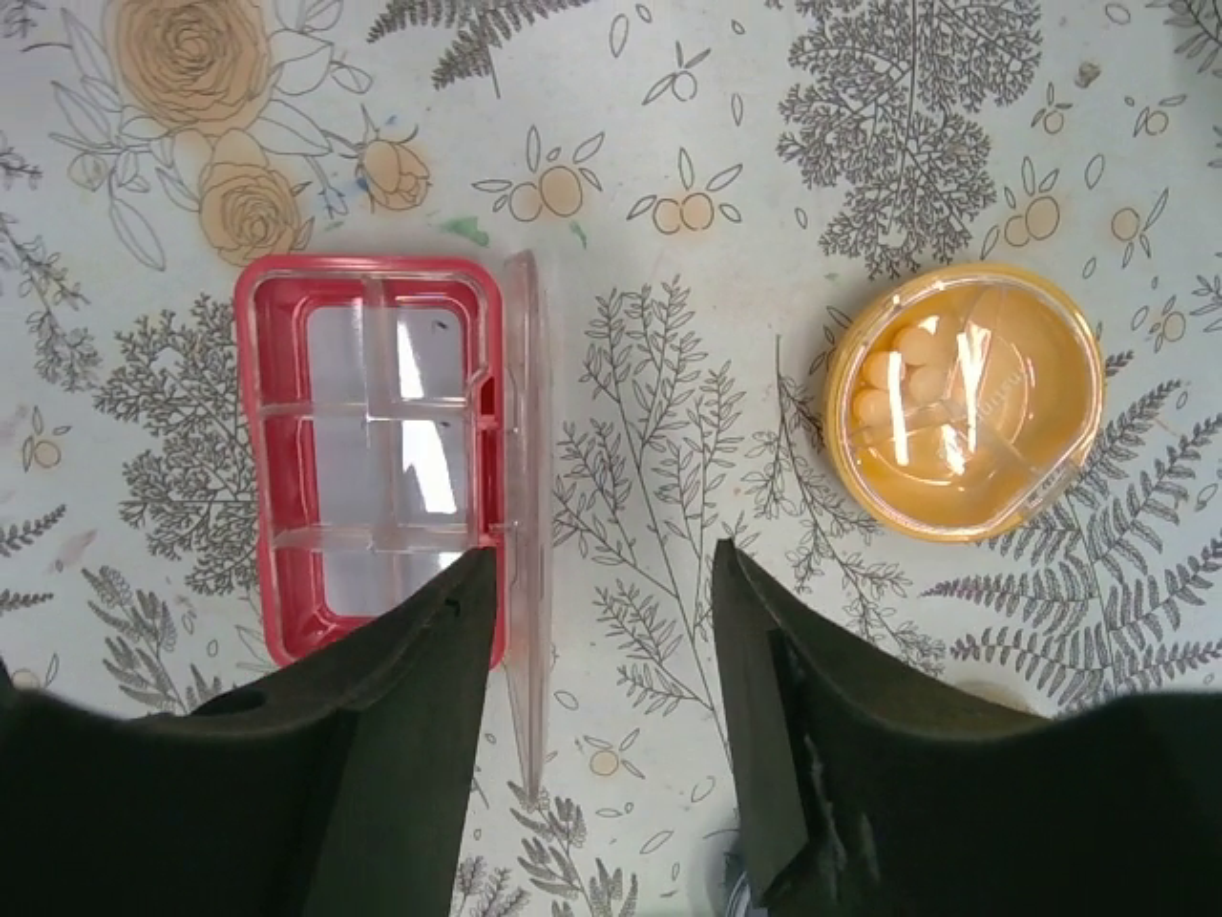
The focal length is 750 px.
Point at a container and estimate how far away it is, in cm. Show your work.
Pixel: (965, 383)
Edges: (827, 403), (1102, 403)
Apparent span = 1102 - 827 = 275 px
Actual span ≈ 7.3 cm
Distance from the camera = focal length × actual span / apparent span = 750 × 7.3 / 275 = 19.9 cm
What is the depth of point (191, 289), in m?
0.200
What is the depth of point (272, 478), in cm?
20.0
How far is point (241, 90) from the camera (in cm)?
18.9
